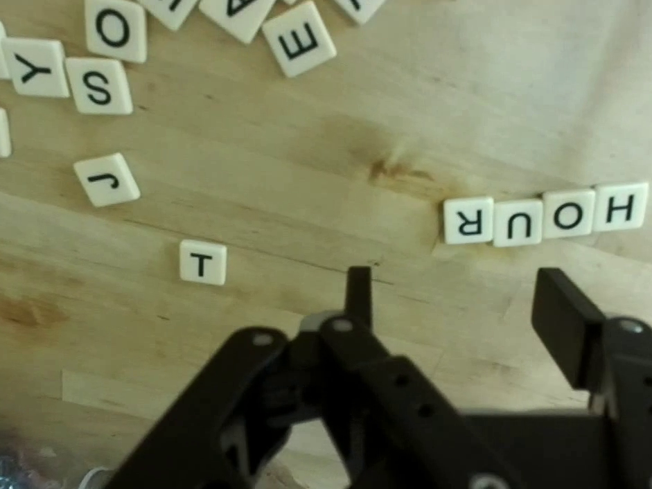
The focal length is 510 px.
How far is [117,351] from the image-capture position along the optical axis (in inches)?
9.88

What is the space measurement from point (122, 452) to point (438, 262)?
0.21 m

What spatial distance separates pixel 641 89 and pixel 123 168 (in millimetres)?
186

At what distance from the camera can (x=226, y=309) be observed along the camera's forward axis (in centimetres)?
23.1

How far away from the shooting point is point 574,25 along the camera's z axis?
157 millimetres

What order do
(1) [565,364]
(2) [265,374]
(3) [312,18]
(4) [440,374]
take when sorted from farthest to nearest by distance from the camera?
(4) [440,374]
(3) [312,18]
(1) [565,364]
(2) [265,374]

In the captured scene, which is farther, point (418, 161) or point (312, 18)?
point (418, 161)

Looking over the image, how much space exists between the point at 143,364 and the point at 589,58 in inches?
9.10

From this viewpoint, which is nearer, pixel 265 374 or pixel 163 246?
pixel 265 374

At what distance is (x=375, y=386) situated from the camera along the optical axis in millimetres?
92

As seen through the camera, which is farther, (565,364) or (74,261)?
(74,261)

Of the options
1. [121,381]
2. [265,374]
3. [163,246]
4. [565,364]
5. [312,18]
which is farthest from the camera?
[121,381]

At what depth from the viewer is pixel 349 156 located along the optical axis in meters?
0.19

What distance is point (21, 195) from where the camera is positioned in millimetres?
211

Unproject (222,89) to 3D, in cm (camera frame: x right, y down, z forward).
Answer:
(-3.6, -5.4, 17.9)

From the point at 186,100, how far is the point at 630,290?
0.19 m

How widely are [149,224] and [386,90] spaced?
10.9 cm

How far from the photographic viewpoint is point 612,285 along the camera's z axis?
20.4 centimetres

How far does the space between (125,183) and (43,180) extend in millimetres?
33

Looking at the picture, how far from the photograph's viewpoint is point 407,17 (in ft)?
0.53

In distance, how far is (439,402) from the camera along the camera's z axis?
8.8cm

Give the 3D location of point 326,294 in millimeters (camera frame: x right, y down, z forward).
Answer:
(0, 22, 221)

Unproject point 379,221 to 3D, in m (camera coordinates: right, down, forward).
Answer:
(0.021, -0.009, 0.200)
